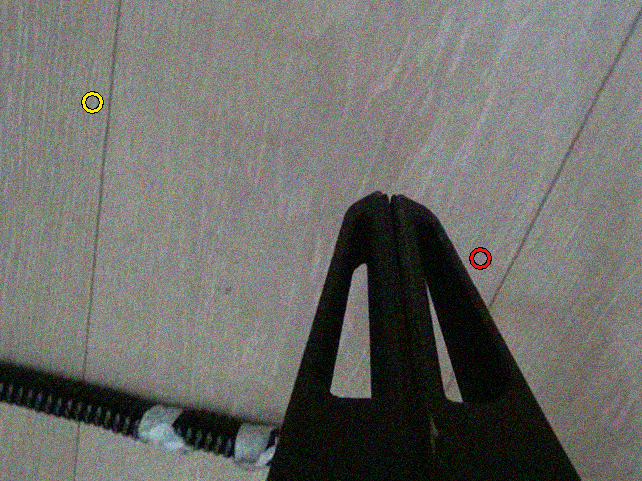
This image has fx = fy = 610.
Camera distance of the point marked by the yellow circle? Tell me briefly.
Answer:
9.6 in.
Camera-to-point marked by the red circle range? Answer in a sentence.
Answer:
It's roughly 10.2 in from the lens.
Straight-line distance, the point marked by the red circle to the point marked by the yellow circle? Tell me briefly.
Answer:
Straight line: 6.8 in.
